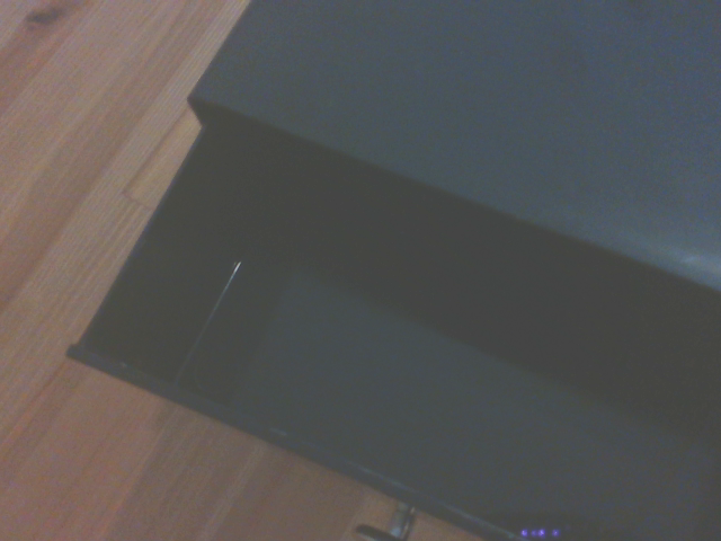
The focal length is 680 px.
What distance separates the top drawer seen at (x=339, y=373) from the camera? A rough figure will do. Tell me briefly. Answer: 30cm from the camera.
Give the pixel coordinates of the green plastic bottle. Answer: I don't see a green plastic bottle.
